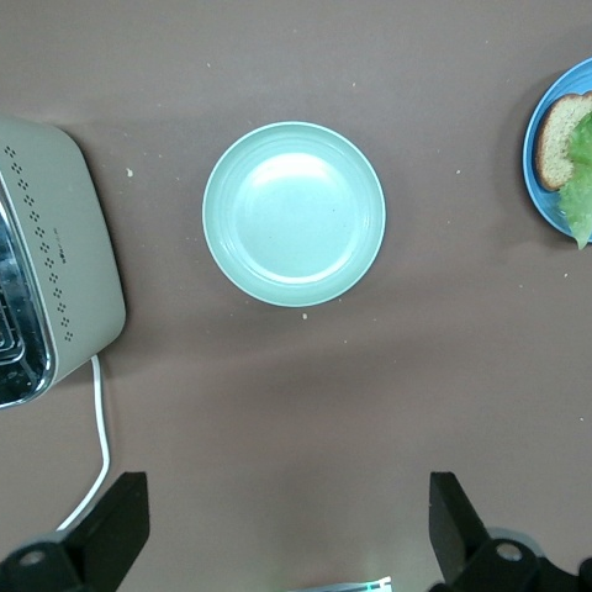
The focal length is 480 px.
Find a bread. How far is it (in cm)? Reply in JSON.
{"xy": [565, 114], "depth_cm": 50.1}
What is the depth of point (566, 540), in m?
0.647
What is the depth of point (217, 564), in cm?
64.8
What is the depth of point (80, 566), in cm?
11.0
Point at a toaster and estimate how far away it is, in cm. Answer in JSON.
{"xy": [19, 262], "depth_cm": 36.9}
